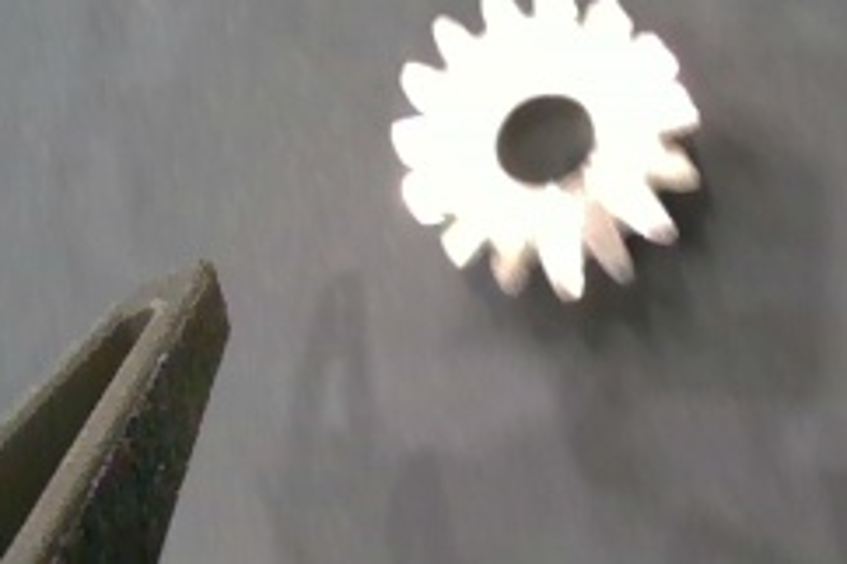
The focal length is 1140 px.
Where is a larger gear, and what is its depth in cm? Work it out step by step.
Location: (575, 57)
Opposite edges: (442, 226), (661, 41)
Apparent size = sqrt((661 - 442)**2 + (226 - 41)**2) = 287 px
Physical size ~ 4.2 cm
Distance from the camera = focal length * physical size / apparent size = 1140 * 4.2 / 287 = 16.7 cm
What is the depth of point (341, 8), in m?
0.186
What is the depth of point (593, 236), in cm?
16.5
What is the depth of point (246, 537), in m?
0.198
